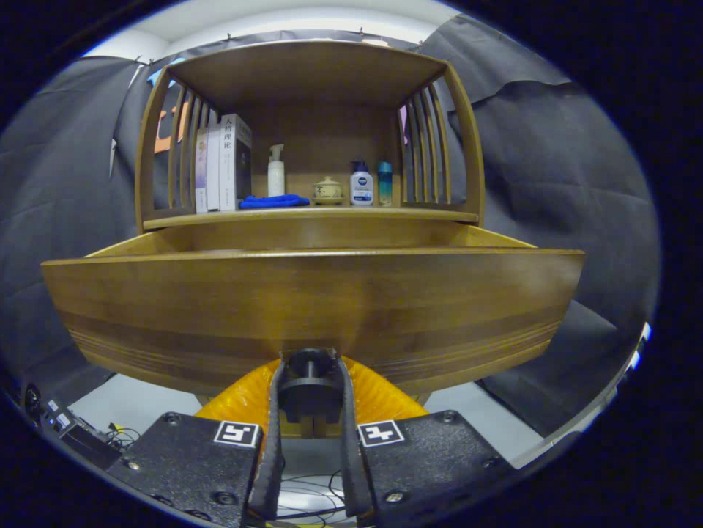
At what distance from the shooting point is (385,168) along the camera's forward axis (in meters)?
0.607

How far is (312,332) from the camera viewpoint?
0.133m

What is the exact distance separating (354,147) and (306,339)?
0.648m

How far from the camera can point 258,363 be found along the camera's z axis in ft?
0.434

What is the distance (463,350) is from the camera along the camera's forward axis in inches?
6.33

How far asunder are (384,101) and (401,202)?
1.180ft

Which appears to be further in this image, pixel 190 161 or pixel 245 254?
pixel 190 161

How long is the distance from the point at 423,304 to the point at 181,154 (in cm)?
56.4

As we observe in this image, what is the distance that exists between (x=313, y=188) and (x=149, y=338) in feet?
1.963

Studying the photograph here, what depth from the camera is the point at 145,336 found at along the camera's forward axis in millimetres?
111

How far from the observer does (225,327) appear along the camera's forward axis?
0.122 metres

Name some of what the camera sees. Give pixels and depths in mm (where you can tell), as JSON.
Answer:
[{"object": "small lidded pot", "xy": [328, 191], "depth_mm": 560}, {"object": "white pump bottle", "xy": [277, 171], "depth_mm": 559}, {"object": "teal bottle", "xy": [384, 184], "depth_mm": 623}, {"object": "drawer", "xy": [308, 300], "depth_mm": 127}, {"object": "dark round knob", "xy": [308, 369]}, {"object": "blue cloth", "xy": [273, 201], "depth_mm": 484}]

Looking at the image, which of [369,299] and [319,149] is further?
[319,149]

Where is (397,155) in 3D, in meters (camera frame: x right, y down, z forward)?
(0.147, -0.364, 0.624)

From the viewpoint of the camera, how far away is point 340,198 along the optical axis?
577 mm

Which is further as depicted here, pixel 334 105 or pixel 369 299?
pixel 334 105

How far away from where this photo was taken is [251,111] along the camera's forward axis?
0.506 m

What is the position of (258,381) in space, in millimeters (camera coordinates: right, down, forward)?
(-46, 70, 101)
